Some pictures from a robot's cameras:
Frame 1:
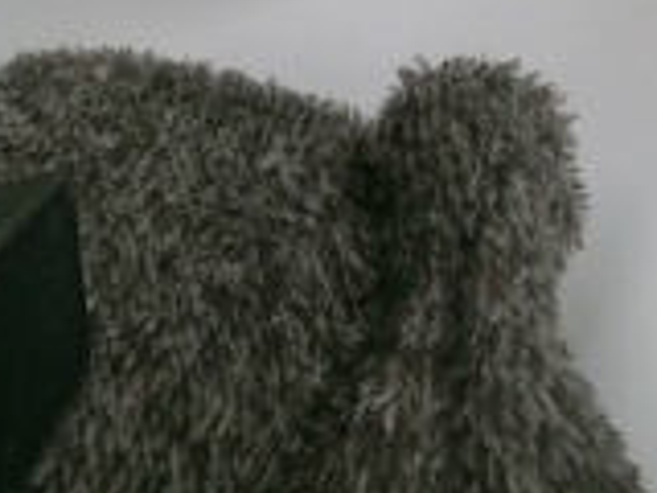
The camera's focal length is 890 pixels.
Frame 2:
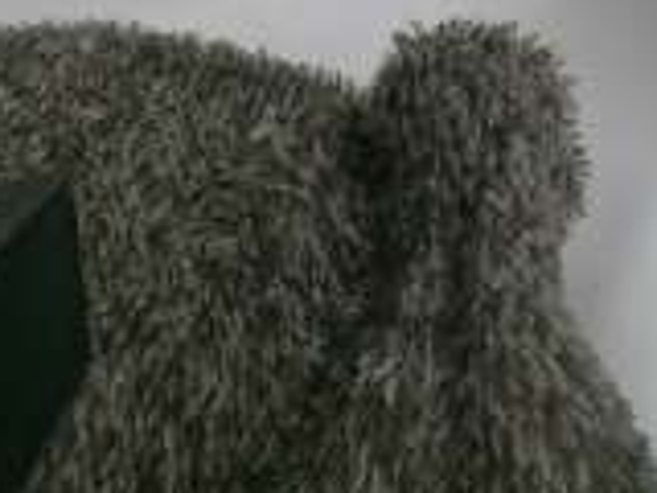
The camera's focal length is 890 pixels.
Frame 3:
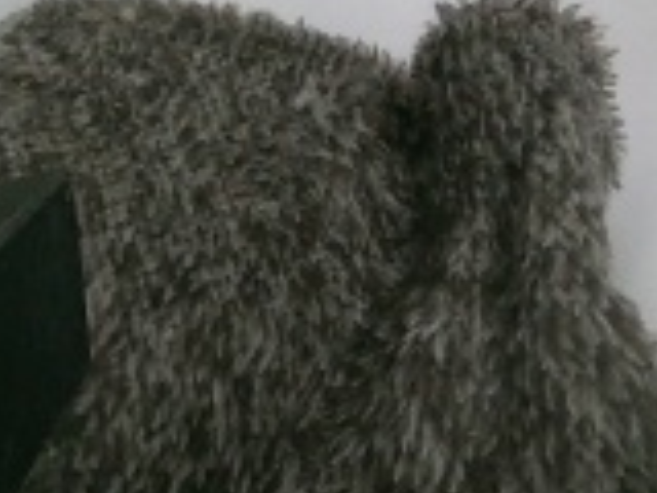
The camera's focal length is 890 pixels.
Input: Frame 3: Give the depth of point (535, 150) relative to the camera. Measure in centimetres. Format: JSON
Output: {"value_cm": 12.5}
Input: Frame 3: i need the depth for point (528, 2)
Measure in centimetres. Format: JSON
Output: {"value_cm": 13.9}
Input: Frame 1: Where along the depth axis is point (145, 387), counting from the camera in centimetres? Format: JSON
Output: {"value_cm": 13.5}
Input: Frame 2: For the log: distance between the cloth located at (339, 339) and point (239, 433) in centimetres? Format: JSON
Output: {"value_cm": 2.0}
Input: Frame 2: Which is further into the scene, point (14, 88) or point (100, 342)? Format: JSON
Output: {"value": "point (14, 88)"}
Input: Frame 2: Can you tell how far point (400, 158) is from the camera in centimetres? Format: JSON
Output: {"value_cm": 13.9}
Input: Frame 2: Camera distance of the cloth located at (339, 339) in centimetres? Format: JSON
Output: {"value_cm": 13.9}
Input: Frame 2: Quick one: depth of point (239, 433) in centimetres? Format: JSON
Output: {"value_cm": 13.1}
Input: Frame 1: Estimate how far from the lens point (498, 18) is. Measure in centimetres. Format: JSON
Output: {"value_cm": 21.1}
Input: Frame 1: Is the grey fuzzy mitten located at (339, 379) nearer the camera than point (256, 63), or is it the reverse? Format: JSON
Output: {"value": "grey fuzzy mitten located at (339, 379)"}
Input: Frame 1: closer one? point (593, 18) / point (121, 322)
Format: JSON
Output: {"value": "point (121, 322)"}
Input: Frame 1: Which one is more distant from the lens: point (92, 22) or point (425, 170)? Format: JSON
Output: {"value": "point (92, 22)"}
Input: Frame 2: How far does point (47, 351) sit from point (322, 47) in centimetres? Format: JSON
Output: {"value_cm": 12.2}
